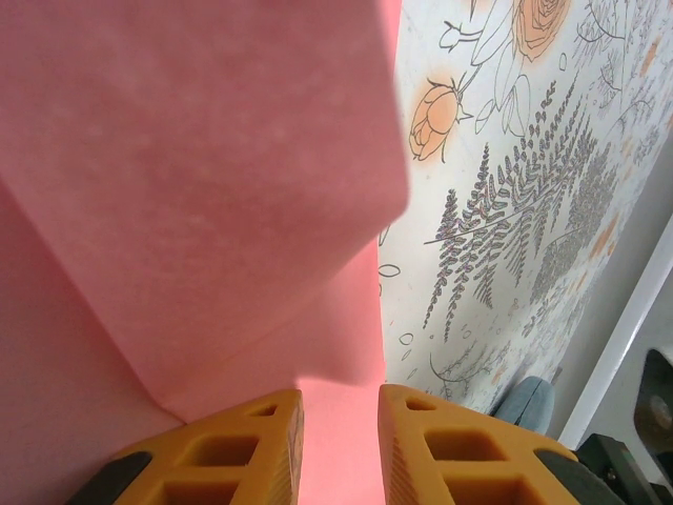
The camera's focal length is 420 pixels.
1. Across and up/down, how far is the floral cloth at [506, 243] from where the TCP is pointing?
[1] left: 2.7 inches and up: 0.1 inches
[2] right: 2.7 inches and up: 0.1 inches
2
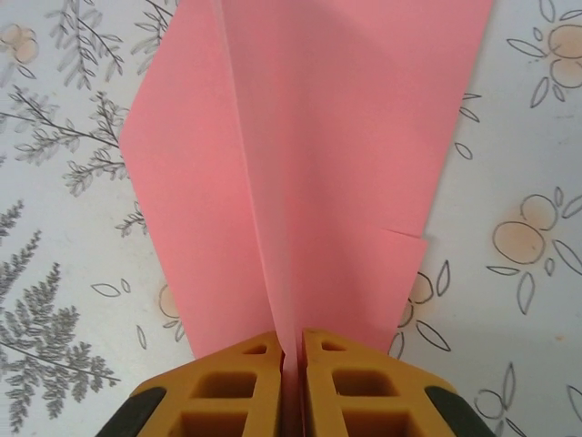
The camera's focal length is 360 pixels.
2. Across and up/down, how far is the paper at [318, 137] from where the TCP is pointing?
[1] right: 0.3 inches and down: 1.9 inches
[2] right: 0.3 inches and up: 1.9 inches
2
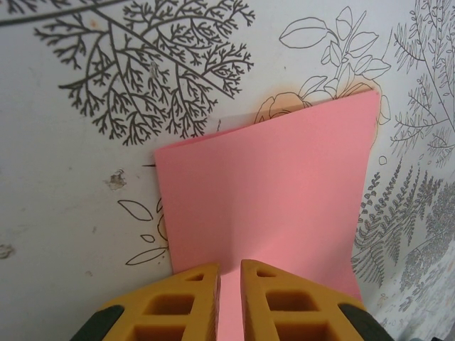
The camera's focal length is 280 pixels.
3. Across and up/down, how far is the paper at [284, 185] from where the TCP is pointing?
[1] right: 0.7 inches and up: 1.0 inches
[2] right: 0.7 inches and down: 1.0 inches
1
